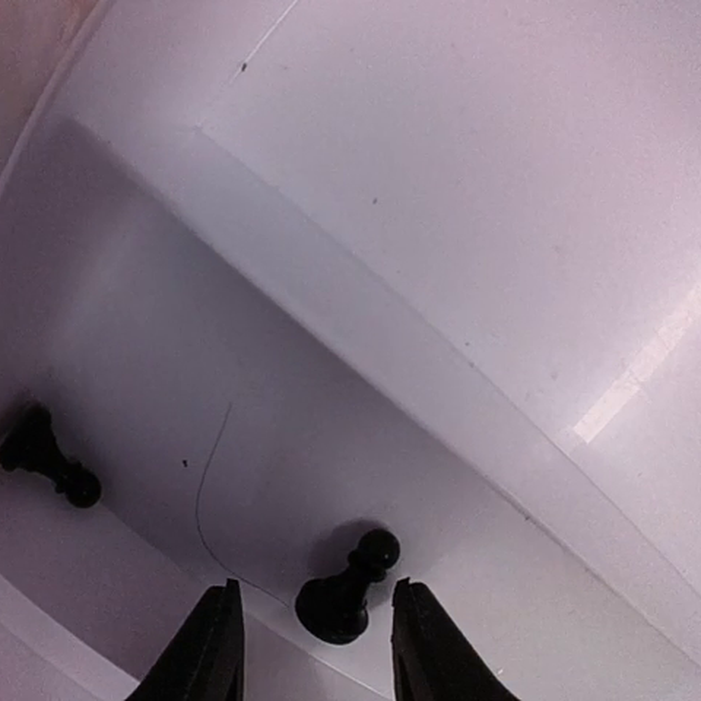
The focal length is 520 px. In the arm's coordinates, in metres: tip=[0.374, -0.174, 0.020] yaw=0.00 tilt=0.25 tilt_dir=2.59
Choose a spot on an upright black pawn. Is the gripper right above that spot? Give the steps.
Upright black pawn: at (346, 586)
Where the gripper would land: (322, 584)
Error right in the image ≈ 0.005 m
Error up in the image ≈ 0.000 m
Image right, in the arm's axes = (cos(yaw), sin(yaw)) = (cos(0.00), sin(0.00)) = (1.000, 0.000)
Image up, in the arm's axes = (-sin(yaw), cos(yaw)) = (0.000, 1.000)
Move = error right * image right + error up * image up = 0.005 * (1.000, 0.000) + 0.000 * (0.000, 1.000) = (0.005, 0.000) m
New position = tip + move = (0.374, -0.174) + (0.005, 0.000) = (0.379, -0.174) m
Distance to move = sqrt(0.005^2 + 0.000^2) = 0.005 m
Lined up (within 0.02 m)? 0.005 < 0.02, so yes
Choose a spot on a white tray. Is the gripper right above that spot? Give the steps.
White tray: at (468, 218)
Where the gripper would land: (322, 584)
Error right in the image ≈ 0.023 m
Error up in the image ≈ 0.073 m
Image right, in the arm's axes = (cos(yaw), sin(yaw)) = (cos(0.00), sin(0.00)) = (1.000, 0.000)
Image up, in the arm's axes = (-sin(yaw), cos(yaw)) = (0.000, 1.000)
Move = error right * image right + error up * image up = 0.023 * (1.000, 0.000) + 0.073 * (0.000, 1.000) = (0.023, 0.073) m
New position = tip + move = (0.374, -0.174) + (0.023, 0.073) = (0.397, -0.101) m
Distance to move = sqrt(0.023^2 + 0.073^2) = 0.077 m
Lined up (within 0.02 m)? 0.077 >= 0.02, so no
